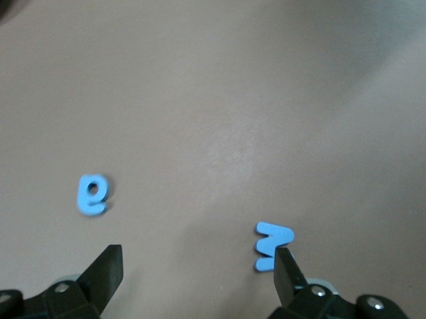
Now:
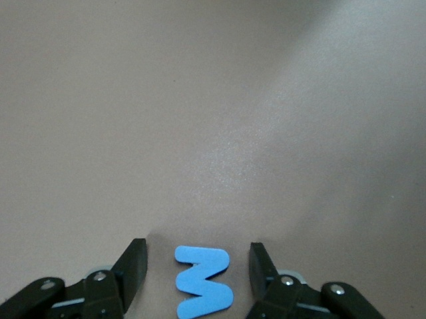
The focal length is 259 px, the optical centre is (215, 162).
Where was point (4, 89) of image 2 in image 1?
[130, 81]
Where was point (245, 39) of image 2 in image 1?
[318, 71]
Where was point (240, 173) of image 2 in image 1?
[305, 177]
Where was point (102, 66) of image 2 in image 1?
[206, 74]
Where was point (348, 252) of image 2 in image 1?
[373, 243]
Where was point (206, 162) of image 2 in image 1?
[281, 164]
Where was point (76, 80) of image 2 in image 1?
[186, 83]
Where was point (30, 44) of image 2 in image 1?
[149, 46]
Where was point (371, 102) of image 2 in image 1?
[406, 138]
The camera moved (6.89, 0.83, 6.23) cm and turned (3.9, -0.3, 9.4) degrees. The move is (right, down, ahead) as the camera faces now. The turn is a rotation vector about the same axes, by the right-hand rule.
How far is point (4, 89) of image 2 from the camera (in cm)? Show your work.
Match in image 1: (130, 81)
Lens distortion: small
Without the rotation = (130, 81) rotated by (-3.9, 0.3, -9.4) degrees = (122, 114)
Parallax in x = 122 − 4 = 118 px
Pixels from centre = 122 − 215 = -93 px
Depth = (focal length × move right − pixels from centre × move ahead) / parallax = (259 × 6.89 − (-93) × 6.23) / 118 = (1784.51 − (-579.39)) / 118 = 2363.9 / 118 = 20.0 cm
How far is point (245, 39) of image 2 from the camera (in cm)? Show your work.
Match in image 1: (318, 71)
Lens distortion: small
Without the rotation = (318, 71) rotated by (-3.9, 0.3, -9.4) degrees = (303, 75)
Parallax in x = 303 − 245 = 58 px
Pixels from centre = 303 − 215 = 88 px
Depth = (focal length × move right − pixels from centre × move ahead) / parallax = (259 × 6.89 − 88 × 6.23) / 58 = (1784.51 − 548.24) / 58 = 1236.27 / 58 = 21.3 cm
